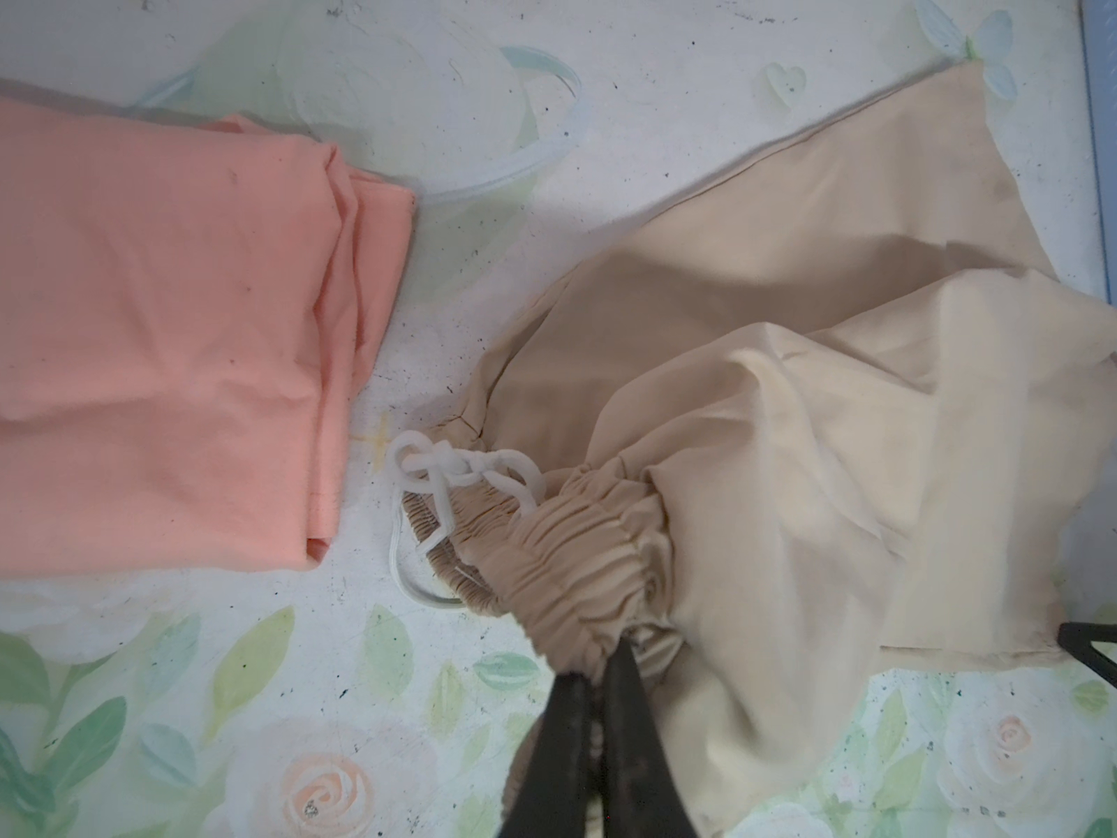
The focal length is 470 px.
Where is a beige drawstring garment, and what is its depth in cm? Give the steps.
Location: (849, 272)
Opposite edges: (648, 222), (926, 668)
Span in the image = √((926 − 648)² + (668 − 222)²) = 526 px
Real span ≈ 33.3 cm
Depth = focal length × real span / span in the image = 470 × 33.3 / 526 = 29.8 cm
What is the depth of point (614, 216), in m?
0.313
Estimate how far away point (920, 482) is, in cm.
23.9
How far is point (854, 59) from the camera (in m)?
0.372
